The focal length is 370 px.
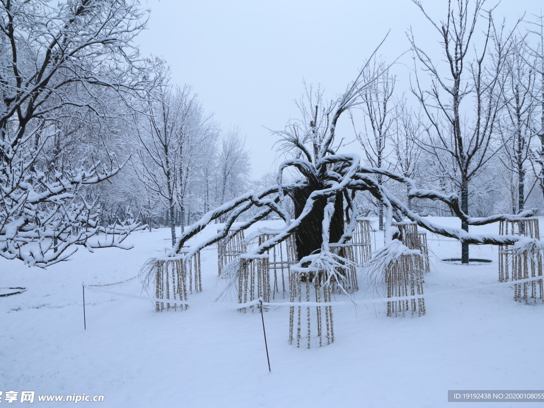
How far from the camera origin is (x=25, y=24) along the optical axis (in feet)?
23.8

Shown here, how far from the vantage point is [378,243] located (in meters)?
13.0

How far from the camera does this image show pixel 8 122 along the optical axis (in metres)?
10.8

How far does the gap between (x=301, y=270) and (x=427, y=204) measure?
106 ft

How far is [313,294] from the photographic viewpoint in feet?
21.3

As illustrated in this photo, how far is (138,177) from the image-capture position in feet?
47.9

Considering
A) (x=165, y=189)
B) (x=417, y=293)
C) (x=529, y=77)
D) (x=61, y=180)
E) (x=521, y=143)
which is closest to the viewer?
(x=61, y=180)

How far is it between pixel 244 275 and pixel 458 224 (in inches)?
469

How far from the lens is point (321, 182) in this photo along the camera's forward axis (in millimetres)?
7171

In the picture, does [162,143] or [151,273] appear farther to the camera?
[162,143]

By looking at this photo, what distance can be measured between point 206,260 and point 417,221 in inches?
302

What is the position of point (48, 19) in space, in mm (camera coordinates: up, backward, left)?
(3644, -7386, 4417)

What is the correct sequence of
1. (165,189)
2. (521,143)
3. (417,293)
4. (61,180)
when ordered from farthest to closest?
(165,189), (521,143), (417,293), (61,180)

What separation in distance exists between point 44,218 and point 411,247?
256 inches

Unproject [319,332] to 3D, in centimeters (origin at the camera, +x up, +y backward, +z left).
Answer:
(-156, -442, -58)

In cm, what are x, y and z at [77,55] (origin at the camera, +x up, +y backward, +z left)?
(319, -803, 419)

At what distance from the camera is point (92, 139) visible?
13039 millimetres

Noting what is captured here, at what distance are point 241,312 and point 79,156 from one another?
41.6 ft

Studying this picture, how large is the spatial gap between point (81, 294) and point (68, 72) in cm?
548

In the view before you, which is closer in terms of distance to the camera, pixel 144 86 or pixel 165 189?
pixel 144 86

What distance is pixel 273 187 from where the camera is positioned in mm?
6944

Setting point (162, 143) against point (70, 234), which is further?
point (162, 143)

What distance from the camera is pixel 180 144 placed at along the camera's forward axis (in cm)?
1499
